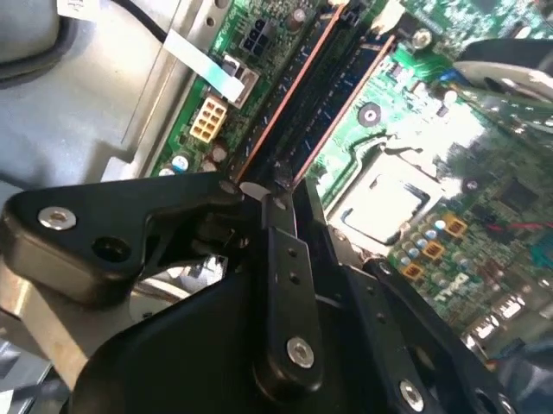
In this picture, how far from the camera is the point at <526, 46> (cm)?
10.6cm.

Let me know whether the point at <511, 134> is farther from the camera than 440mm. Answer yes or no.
No.

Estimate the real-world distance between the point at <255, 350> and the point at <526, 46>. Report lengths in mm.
121mm.

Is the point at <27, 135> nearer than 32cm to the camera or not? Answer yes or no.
Yes.

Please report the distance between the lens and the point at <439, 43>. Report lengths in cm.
15.6cm.

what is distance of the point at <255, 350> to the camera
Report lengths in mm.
65mm.

